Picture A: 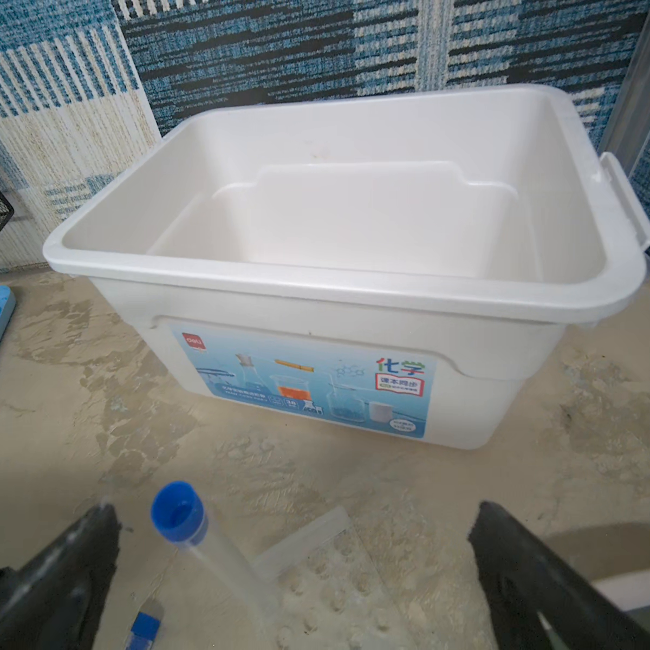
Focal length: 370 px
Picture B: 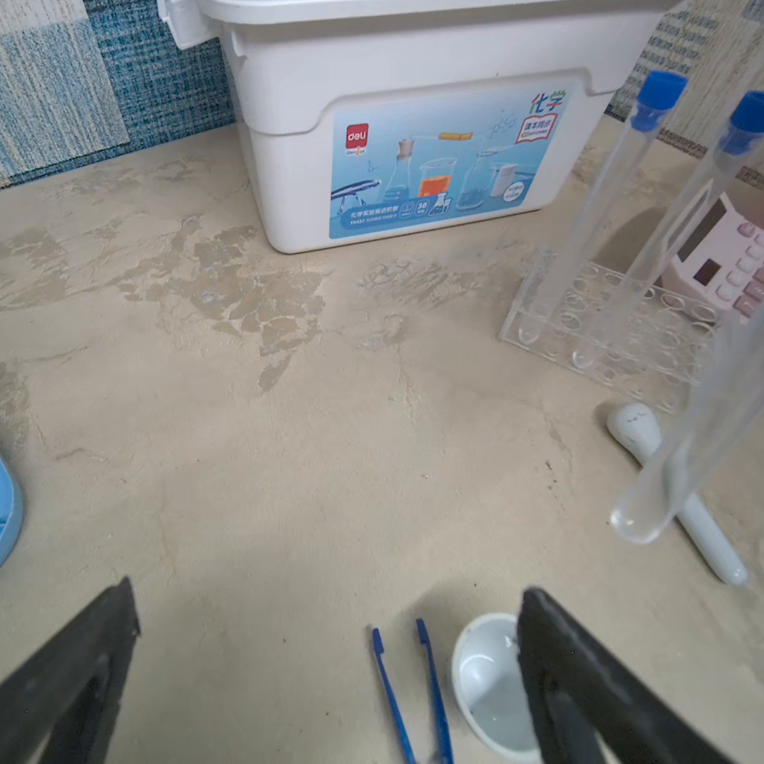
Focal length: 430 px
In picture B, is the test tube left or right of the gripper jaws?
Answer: right
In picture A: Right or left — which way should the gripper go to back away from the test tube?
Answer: right
